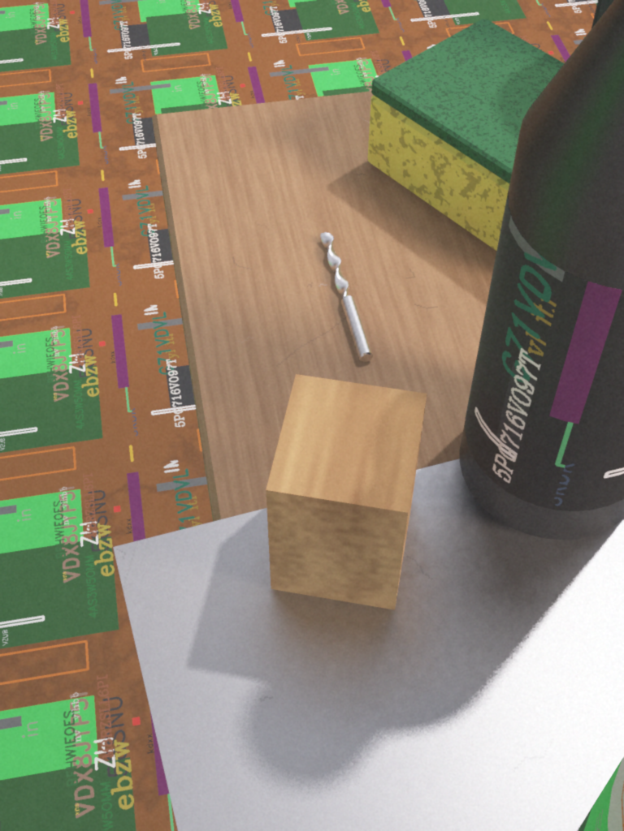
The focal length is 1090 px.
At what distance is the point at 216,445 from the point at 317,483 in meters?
0.076

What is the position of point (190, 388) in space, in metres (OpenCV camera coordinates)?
(-0.125, -0.028, 1.126)

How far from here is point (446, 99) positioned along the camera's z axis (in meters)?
0.377

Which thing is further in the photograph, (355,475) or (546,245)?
(355,475)

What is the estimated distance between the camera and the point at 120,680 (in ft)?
3.046

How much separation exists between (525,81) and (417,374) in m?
0.118

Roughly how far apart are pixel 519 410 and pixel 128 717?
0.712 meters

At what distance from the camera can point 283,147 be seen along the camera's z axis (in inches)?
16.50

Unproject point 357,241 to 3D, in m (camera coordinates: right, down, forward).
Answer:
(0.016, -0.062, 0.387)

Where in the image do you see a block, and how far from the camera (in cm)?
(343, 490), 26.1 cm

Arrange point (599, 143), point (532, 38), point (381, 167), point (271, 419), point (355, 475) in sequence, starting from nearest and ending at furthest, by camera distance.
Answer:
point (599, 143) < point (355, 475) < point (271, 419) < point (381, 167) < point (532, 38)

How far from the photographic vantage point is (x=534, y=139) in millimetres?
229

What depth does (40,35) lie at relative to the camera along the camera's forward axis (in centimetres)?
151.4

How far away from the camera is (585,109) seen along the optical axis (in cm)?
21.5

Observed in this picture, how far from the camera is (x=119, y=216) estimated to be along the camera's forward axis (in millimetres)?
1287

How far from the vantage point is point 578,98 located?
21.7cm

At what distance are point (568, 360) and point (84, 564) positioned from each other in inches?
31.73

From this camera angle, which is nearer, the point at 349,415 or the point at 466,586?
the point at 349,415
